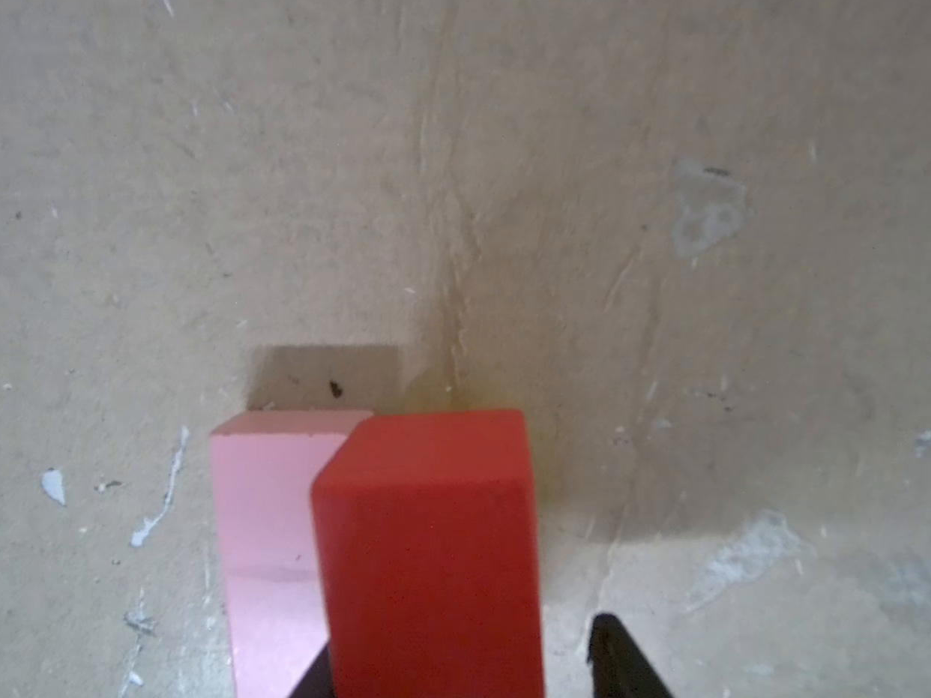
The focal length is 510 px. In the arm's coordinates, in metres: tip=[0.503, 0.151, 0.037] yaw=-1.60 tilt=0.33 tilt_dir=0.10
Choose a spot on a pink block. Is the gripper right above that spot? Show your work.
Pink block: pixel (274, 450)
Spot straight below the gripper: (469, 649)
Offset right in the image ~ -0.037 m
Offset up in the image ~ 0.034 m
Image right, in the arm's axes = (cos(yaw), sin(yaw)) = (cos(-1.60), sin(-1.60)) = (-0.029, -1.000)
Image up, in the arm's axes = (-sin(yaw), cos(yaw)) = (1.000, -0.029)
Move = offset right * image right + offset up * image up = -0.037 * (-0.029, -1.000) + 0.034 * (1.000, -0.029) = (0.035, 0.036) m
Goal = tip + move = (0.503, 0.151) + (0.035, 0.036) = (0.538, 0.187) m
Length of the move = sqrt(0.035**2 + 0.036**2) = 0.050 m
Lined up (within 0.02 m)? 0.050 >= 0.02, so no
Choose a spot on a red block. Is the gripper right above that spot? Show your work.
Red block: pixel (424, 501)
Spot straight below the gripper: (469, 649)
Offset right in the image ~ -0.005 m
Offset up in the image ~ 0.037 m
Image right, in the arm's axes = (cos(yaw), sin(yaw)) = (cos(-1.60), sin(-1.60)) = (-0.029, -1.000)
Image up, in the arm's axes = (-sin(yaw), cos(yaw)) = (1.000, -0.029)
Move = offset right * image right + offset up * image up = -0.005 * (-0.029, -1.000) + 0.037 * (1.000, -0.029) = (0.037, 0.004) m
Goal = tip + move = (0.503, 0.151) + (0.037, 0.004) = (0.540, 0.155) m
Length of the move = sqrt(0.037**2 + 0.004**2) = 0.037 m
Lined up (within 0.02 m)? 0.037 >= 0.02, so no
